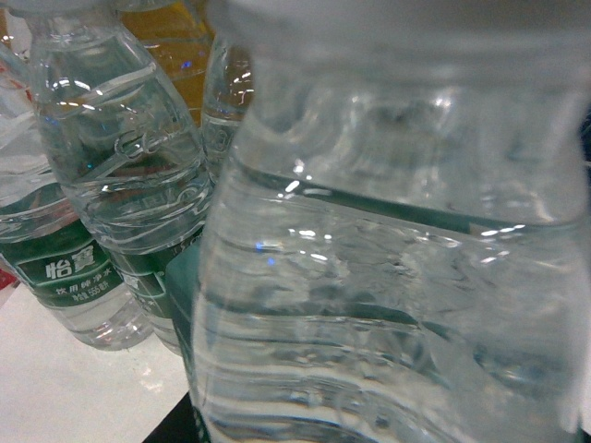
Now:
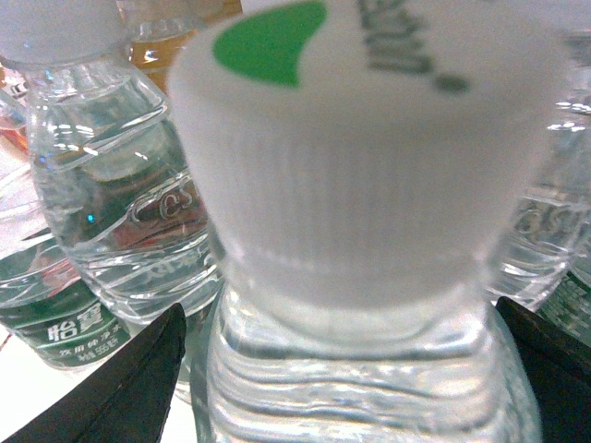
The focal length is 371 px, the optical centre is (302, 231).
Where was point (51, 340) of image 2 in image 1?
[48, 277]
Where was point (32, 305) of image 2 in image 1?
[31, 242]
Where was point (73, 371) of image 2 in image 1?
[68, 311]
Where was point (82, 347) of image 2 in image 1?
[76, 287]
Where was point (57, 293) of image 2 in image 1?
[55, 231]
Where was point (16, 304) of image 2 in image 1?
[16, 240]
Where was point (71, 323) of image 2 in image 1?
[66, 262]
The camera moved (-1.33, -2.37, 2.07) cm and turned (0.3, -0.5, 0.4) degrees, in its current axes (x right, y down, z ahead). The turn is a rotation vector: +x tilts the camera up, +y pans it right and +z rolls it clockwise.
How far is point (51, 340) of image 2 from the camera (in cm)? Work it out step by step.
Match in image 1: (48, 277)
Lens distortion: small
With the camera's turn undone = (48, 277) rotated by (-0.3, 0.5, -0.4) degrees = (53, 280)
Disparity in y = 280 - 340 = -60 px
Pixels from centre = 280 - 231 = 49 px
Depth = (focal length * move down - pixels from centre * move ahead) / disparity = (371 * (-2.37) - 49 * 2.07) / (-60) = (-879.27 - 101.43) / (-60) = -980.7 / (-60) = 16.3 cm
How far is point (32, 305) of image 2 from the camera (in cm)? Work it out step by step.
Match in image 1: (31, 242)
Lens distortion: small
With the camera's turn undone = (31, 242) rotated by (-0.3, 0.5, -0.4) degrees = (36, 246)
Disparity in y = 246 - 305 = -59 px
Pixels from centre = 246 - 231 = 15 px
Depth = (focal length * move down - pixels from centre * move ahead) / disparity = (371 * (-2.37) - 15 * 2.07) / (-59) = (-879.27 - 31.05) / (-59) = -910.32 / (-59) = 15.4 cm
